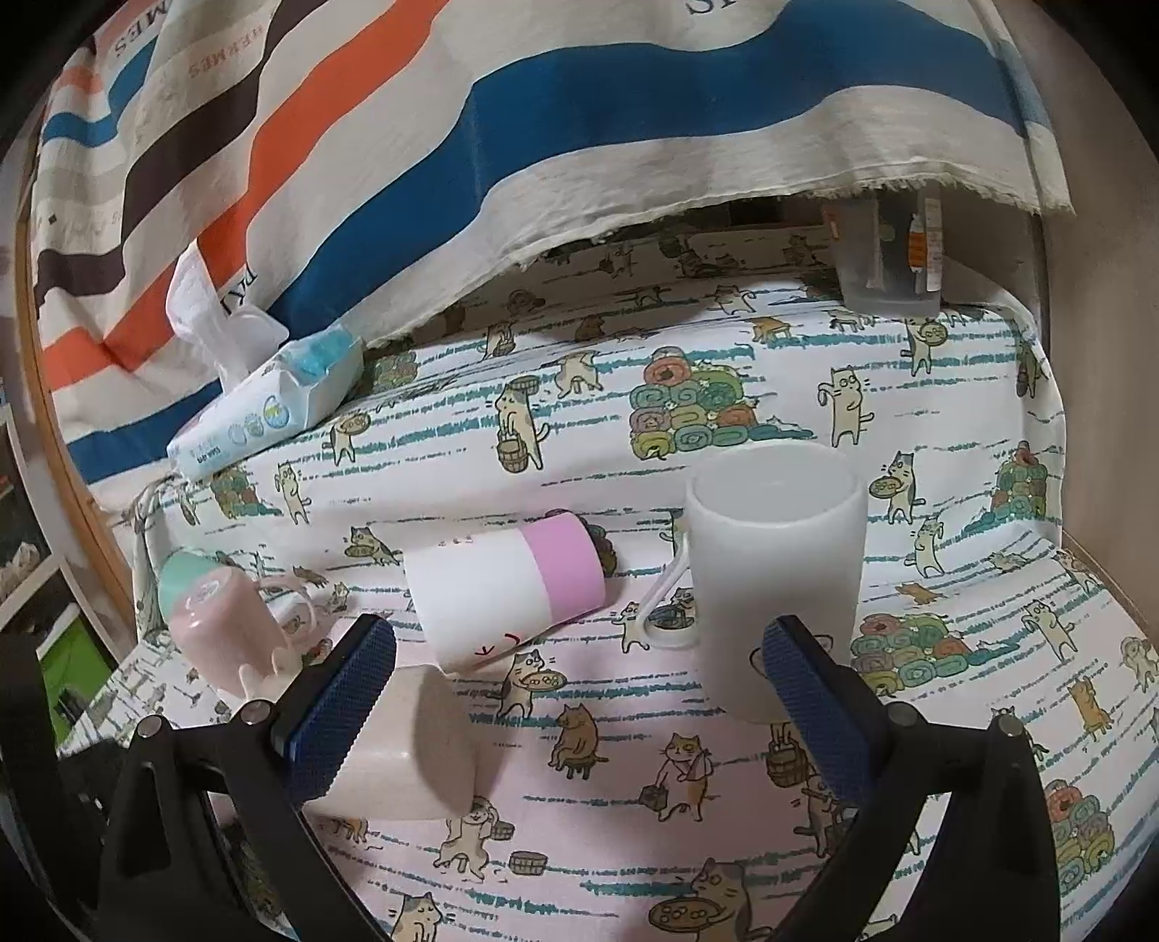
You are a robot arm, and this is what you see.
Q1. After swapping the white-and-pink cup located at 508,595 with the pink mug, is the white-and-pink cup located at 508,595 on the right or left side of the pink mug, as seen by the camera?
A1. left

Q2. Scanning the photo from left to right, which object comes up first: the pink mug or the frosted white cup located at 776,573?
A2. the pink mug

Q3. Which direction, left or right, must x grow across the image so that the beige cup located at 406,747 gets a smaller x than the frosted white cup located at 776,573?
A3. right

